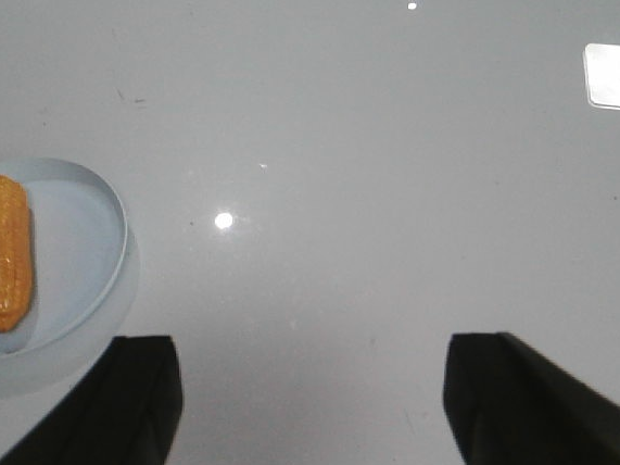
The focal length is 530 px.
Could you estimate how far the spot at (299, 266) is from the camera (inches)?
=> The spot at (299, 266) sits about 17.1 in away.
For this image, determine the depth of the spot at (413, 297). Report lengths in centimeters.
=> Maybe 42.2 cm.
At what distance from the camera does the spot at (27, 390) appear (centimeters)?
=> About 38.7 cm from the camera.
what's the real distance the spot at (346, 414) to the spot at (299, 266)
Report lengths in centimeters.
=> Close to 12.0 cm.
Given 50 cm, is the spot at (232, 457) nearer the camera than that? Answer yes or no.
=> Yes.
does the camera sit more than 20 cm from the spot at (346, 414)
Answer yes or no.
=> Yes.
